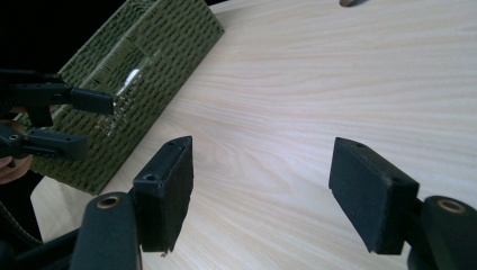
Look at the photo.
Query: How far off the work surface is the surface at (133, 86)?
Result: approximately 6.7 cm
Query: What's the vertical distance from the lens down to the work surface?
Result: approximately 19.5 cm
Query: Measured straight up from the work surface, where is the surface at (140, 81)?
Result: approximately 6.4 cm
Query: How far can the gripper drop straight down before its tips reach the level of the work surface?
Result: approximately 11.3 cm
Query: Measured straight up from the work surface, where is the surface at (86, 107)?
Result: approximately 12.5 cm
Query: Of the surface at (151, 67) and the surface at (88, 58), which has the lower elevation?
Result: the surface at (151, 67)
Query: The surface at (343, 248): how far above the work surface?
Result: approximately 0.0 cm
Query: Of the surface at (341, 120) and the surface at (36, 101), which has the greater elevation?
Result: the surface at (36, 101)
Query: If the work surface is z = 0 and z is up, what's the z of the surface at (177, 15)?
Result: approximately 8.4 cm
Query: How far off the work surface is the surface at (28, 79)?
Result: approximately 17.5 cm
